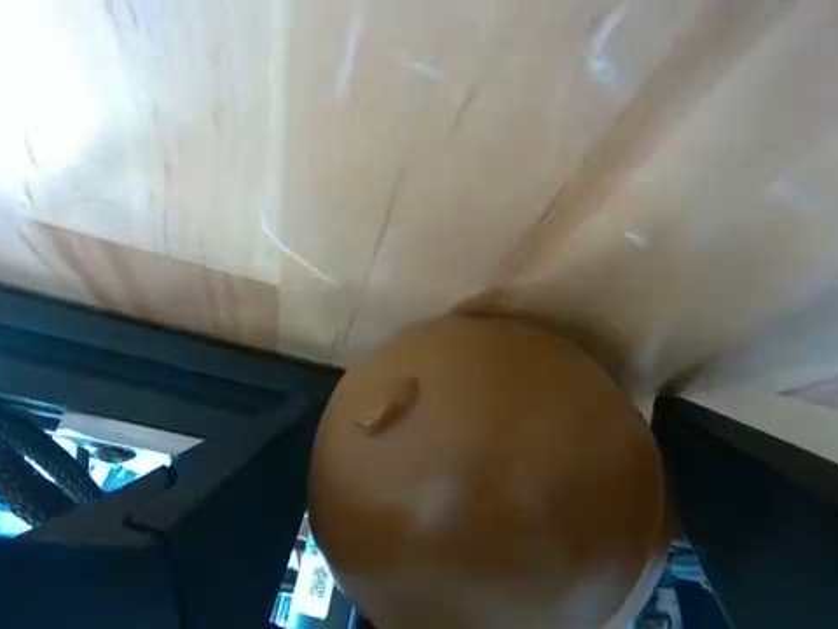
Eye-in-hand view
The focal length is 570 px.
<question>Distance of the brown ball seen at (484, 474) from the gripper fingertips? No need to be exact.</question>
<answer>4 cm</answer>
